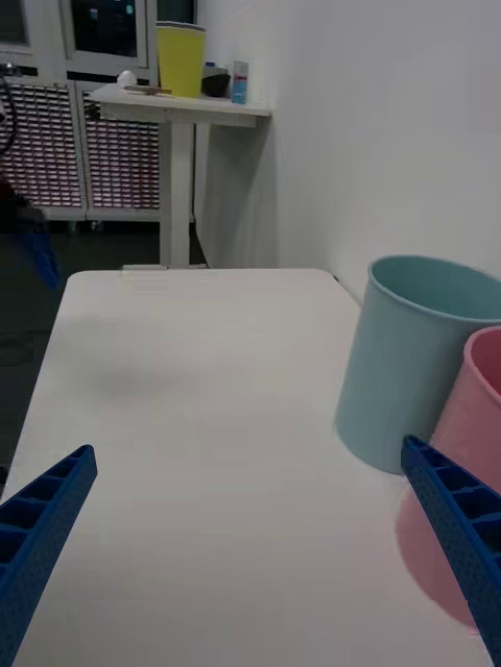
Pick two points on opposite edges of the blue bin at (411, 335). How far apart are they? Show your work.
Physical size ≈ 26.4 cm
Opposite edges: (394, 472), (442, 260)
Size in pixels = √((442 - 394)² + (472 - 260)²) = 217 px
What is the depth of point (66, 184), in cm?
353.5
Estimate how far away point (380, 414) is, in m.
0.461
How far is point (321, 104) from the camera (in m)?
1.012
